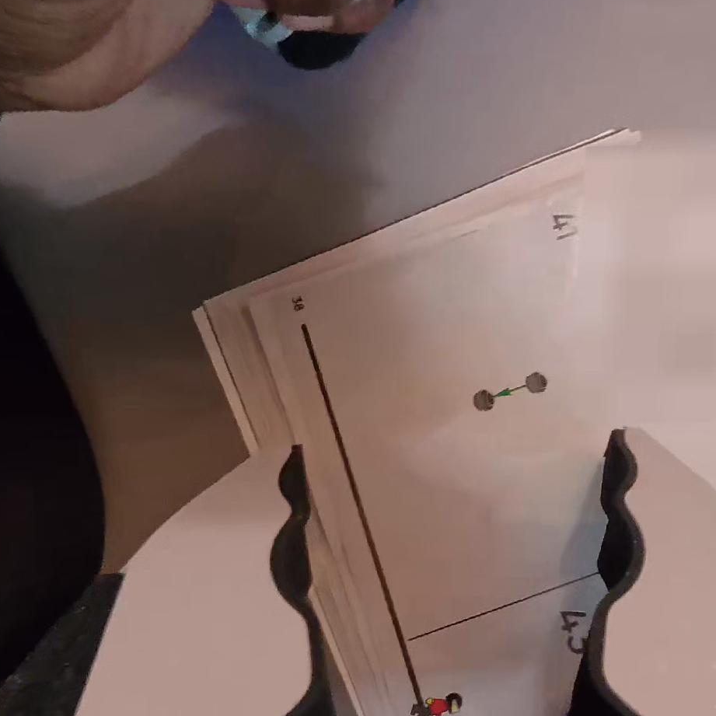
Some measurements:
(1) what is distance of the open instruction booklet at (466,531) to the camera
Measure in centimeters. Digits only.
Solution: 13.8
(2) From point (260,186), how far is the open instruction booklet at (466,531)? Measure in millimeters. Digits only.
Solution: 114
